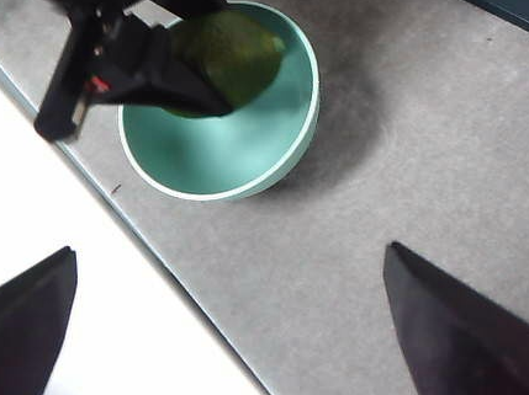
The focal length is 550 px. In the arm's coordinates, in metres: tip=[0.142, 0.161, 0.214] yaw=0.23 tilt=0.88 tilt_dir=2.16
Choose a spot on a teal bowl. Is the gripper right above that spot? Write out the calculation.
Teal bowl: pixel (233, 155)
Going straight down, the gripper lands at: (381, 335)
Offset right in the picture: about -0.077 m
Offset up in the picture: about 0.107 m
Picture right, in the arm's axes = (cos(yaw), sin(yaw)) = (cos(0.23), sin(0.23)) = (0.974, 0.228)
Picture up, in the arm's axes = (-sin(yaw), cos(yaw)) = (-0.228, 0.974)
Move = offset right * picture right + offset up * picture up = -0.077 * (0.974, 0.228) + 0.107 * (-0.228, 0.974) = (-0.099, 0.087) m
New position = tip + move = (0.142, 0.161) + (-0.099, 0.087) = (0.043, 0.248) m
Distance to move = sqrt((-0.099)^2 + 0.087^2) = 0.132 m
Lined up (within 0.02 m)? 0.132 >= 0.02, so no
